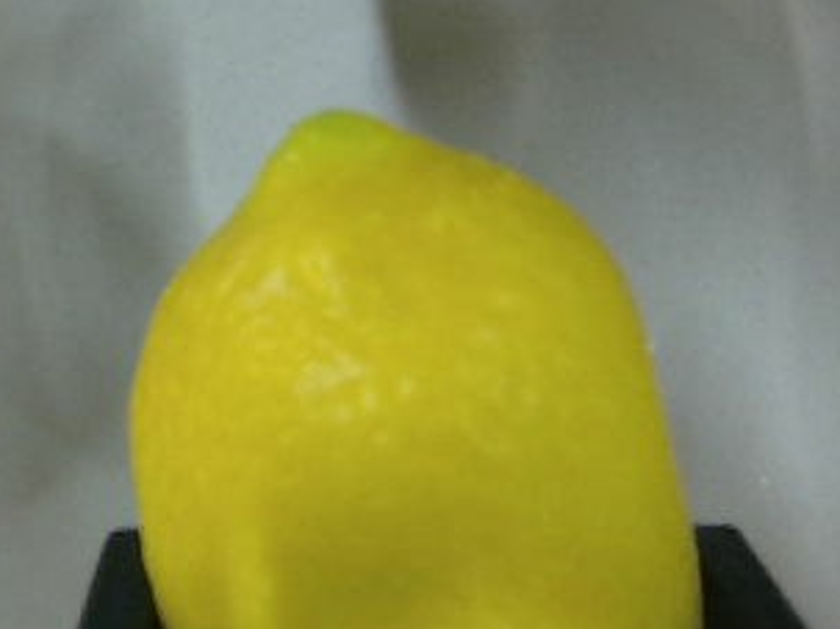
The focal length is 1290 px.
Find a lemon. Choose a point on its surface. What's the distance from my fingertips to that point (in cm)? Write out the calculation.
Where the fingertips would meet: pixel (422, 591), depth ≈ 16.0 cm
Lemon: pixel (422, 558), depth ≈ 12.5 cm
Forward = object depth - fingertip depth = 12.5 - 16.0 = -3.5 cm
Right of the fingertips ≈ -0.3 cm
Down from the fingertips ≈ -1.6 cm
Distance = sqrt(forward^2 + right^2 + down^2) = sqrt((-3.5)^2 + (-0.3)^2 + (-1.6)^2) = 3.9 cm
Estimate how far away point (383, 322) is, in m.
0.128
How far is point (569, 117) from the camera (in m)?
0.225
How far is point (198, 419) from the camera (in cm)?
13.2
